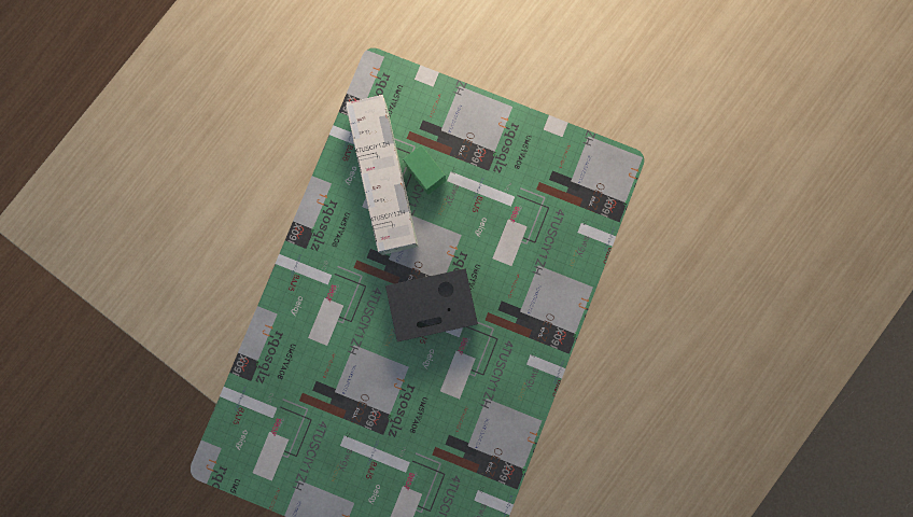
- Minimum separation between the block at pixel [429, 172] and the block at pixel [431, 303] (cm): 11.9
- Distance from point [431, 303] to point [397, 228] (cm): 11.2
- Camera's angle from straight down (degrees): 4
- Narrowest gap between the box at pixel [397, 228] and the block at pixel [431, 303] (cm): 4.7
